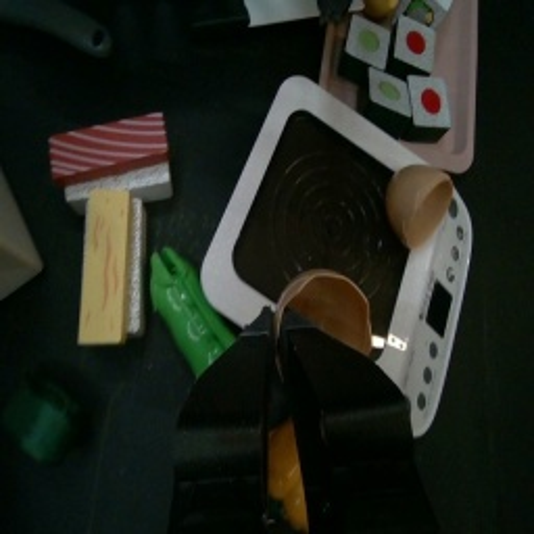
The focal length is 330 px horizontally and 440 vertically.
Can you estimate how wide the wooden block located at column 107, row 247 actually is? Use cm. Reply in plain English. A gripper closing on the wooden block located at column 107, row 247 needs an opening of about 2.5 centimetres.
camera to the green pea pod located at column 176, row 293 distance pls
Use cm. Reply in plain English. The green pea pod located at column 176, row 293 is at a depth of 19.7 centimetres.
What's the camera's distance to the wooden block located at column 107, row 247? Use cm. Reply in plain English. From where the picture was taken, the wooden block located at column 107, row 247 is about 19.5 centimetres away.
